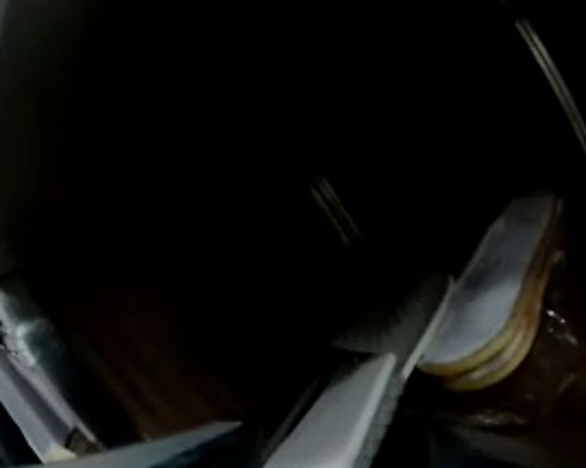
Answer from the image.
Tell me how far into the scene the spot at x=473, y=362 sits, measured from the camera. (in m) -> 0.166
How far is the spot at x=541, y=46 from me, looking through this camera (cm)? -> 28.1
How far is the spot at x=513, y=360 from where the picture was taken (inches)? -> 6.0
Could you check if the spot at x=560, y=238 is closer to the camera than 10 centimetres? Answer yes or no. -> No.
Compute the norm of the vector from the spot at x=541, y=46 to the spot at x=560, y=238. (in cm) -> 22.8
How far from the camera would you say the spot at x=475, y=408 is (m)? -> 0.153
